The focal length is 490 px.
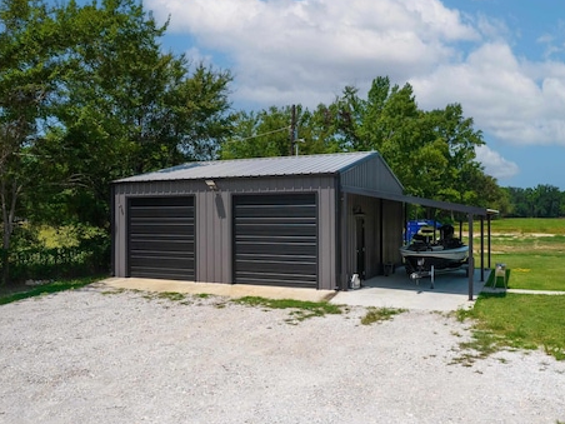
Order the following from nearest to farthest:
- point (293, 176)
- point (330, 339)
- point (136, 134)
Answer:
point (330, 339)
point (293, 176)
point (136, 134)

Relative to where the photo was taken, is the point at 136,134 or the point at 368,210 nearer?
the point at 368,210

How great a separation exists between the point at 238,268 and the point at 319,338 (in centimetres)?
542

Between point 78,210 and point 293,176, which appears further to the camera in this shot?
point 78,210

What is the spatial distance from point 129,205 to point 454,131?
990 inches

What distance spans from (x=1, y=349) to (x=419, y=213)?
24.0m

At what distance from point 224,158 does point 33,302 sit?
17804 millimetres

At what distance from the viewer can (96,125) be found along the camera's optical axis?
579 inches

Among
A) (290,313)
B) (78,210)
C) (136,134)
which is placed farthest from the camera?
(136,134)

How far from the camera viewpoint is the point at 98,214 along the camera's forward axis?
1731 centimetres

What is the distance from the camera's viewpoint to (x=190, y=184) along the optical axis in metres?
13.3

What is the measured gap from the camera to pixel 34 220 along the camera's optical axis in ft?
50.0

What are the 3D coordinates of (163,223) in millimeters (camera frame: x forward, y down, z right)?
(13855, 314, -3339)

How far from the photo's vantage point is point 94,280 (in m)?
13.9

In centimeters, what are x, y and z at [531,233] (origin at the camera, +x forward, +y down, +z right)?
(4611, 201, 2370)

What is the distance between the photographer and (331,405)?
4.96 meters

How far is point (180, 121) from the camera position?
21.1 m

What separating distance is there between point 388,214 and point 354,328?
335 inches

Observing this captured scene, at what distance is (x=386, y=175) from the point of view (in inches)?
638

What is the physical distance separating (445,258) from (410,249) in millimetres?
1015

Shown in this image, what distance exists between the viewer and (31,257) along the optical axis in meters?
14.6

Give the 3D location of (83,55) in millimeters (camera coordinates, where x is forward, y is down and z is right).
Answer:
(14820, -4668, -5946)

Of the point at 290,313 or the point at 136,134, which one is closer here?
the point at 290,313
